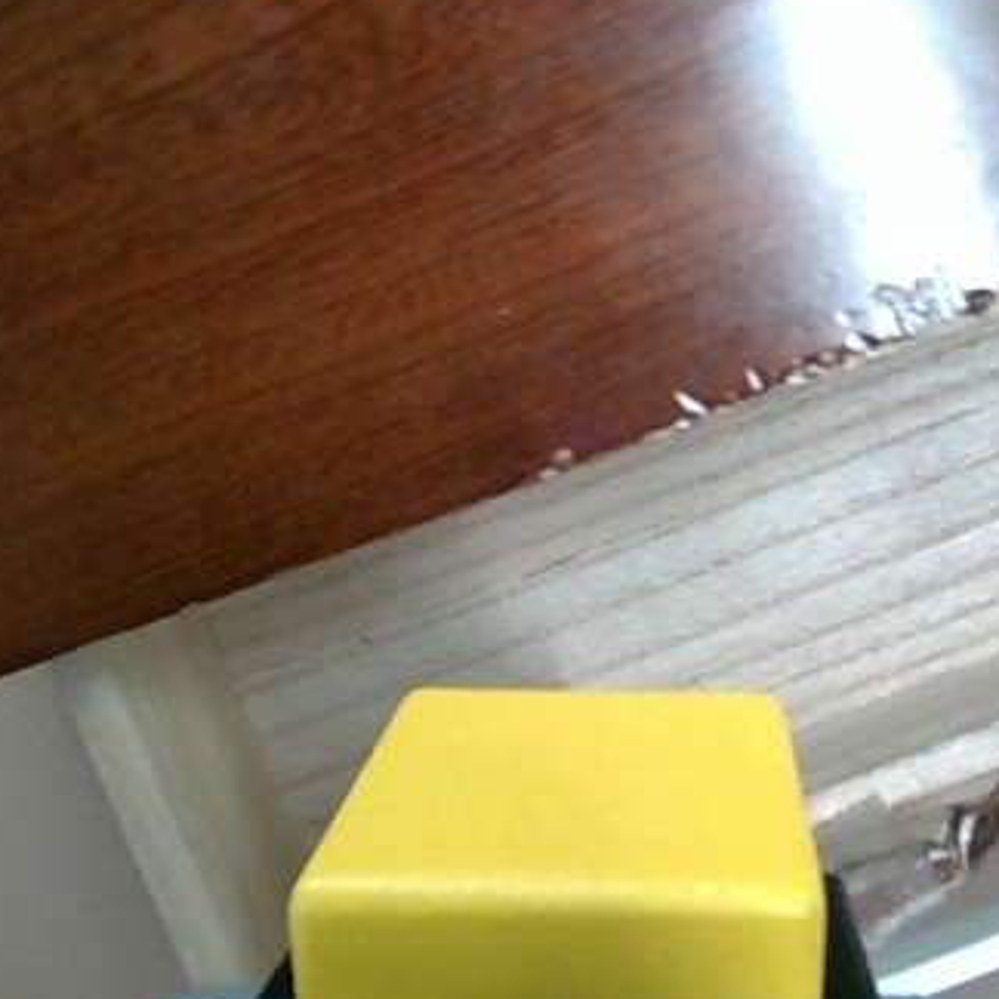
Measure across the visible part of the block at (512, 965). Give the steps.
Physical size ≈ 5.1 cm
Endpoints: (297, 965), (821, 965)
Size in the image = 821 − 297 = 524 px
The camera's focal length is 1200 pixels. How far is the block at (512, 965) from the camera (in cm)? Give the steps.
Depth = focal length × physical size ÷ size in the image = 1200 × 5.1 ÷ 524 = 11.7 cm
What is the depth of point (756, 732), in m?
0.149
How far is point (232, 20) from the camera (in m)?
0.173
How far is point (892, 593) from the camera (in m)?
0.275
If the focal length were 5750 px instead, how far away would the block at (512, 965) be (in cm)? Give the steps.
Depth = focal length × physical size ÷ size in the image = 5750 × 5.1 ÷ 524 = 56.0 cm
